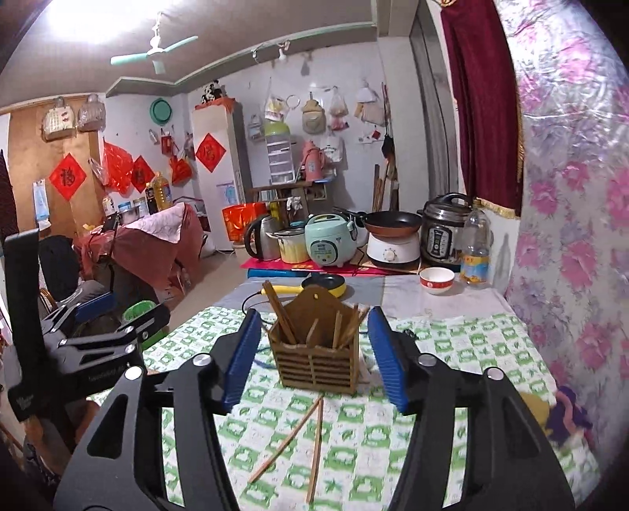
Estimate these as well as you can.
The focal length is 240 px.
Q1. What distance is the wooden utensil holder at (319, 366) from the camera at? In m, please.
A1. roughly 0.380 meters

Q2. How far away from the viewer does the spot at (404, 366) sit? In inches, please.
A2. roughly 3.1 inches

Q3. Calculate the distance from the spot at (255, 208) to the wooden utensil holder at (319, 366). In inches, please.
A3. roughly 72.6 inches

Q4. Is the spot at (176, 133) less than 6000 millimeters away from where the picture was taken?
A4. yes

